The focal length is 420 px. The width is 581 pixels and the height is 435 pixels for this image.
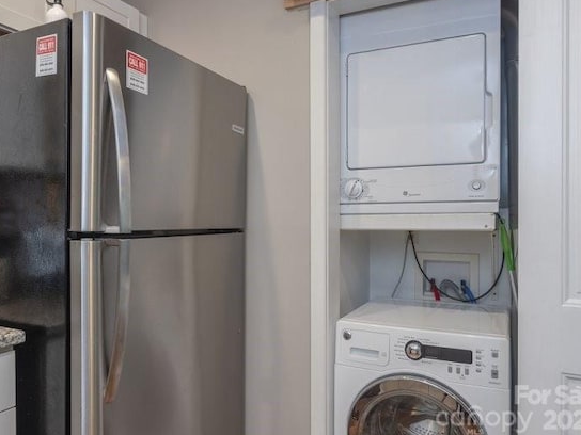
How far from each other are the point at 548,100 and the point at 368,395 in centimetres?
112

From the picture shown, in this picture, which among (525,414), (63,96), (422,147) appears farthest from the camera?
(422,147)

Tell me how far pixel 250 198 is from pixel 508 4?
131 centimetres

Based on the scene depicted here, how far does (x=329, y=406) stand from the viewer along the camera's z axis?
1604 mm

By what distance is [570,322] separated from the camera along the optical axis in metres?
1.25

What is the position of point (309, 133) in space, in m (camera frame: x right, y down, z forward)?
(0.07, -0.32, 1.64)

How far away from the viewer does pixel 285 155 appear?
1694 millimetres

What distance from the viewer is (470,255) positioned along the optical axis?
1.95m

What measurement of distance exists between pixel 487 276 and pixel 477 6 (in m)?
1.12

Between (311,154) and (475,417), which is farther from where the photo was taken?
(311,154)

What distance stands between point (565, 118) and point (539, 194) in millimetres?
230

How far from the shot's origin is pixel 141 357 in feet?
3.96

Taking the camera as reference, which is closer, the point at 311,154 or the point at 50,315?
the point at 50,315

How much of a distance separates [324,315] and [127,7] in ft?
5.04

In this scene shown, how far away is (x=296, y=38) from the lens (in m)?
1.66

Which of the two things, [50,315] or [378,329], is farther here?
[378,329]

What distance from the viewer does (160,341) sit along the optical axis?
50.3 inches

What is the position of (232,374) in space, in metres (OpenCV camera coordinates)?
(-0.23, 0.62, 1.65)

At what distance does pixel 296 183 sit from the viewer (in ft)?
5.47

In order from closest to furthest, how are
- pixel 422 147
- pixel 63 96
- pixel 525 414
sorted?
pixel 63 96 → pixel 525 414 → pixel 422 147

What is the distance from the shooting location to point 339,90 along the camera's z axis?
1.70 metres

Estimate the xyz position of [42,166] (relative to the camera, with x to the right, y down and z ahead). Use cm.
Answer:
(-67, -14, 114)

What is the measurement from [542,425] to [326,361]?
703mm
